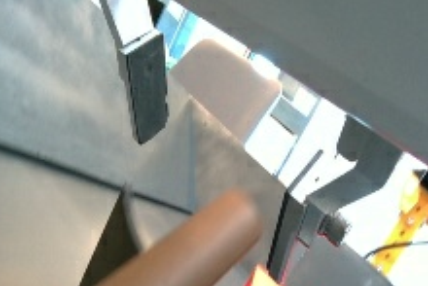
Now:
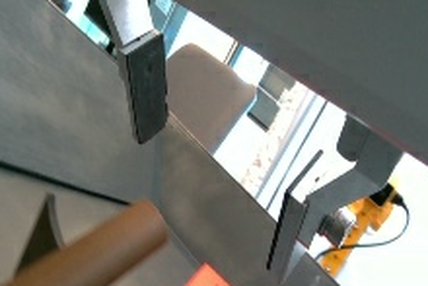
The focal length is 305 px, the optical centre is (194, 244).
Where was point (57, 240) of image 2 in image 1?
[135, 242]
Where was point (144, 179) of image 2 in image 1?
[181, 179]
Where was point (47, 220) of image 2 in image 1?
[123, 218]
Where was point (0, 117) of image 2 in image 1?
[46, 113]
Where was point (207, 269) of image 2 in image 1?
[259, 270]
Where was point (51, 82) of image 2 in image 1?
[93, 77]
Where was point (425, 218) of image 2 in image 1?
out of view
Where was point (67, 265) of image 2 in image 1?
[163, 266]
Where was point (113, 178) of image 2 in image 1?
[153, 177]
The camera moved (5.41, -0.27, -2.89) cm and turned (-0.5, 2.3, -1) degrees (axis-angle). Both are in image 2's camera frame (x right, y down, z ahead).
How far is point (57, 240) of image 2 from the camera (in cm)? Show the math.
Same point in image 1: (135, 242)
Lens distortion: small
Without the rotation = (135, 242) rotated by (0.5, -2.3, 1) degrees = (122, 238)
Disparity in x = 122 - 57 = 65 px
Pixels from centre = 122 - 194 = -72 px
Depth = (focal length × move right - pixels from centre × move ahead) / disparity = (305 × 5.41 - (-72) × (-2.89)) / 65 = (1650.05 - 208.08) / 65 = 1441.97 / 65 = 22.2 cm
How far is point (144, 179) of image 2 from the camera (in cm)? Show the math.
Same point in image 1: (181, 179)
Lens distortion: small, but non-square pixels can throw off triangulation
Depth by eye ≈ 63.1 cm
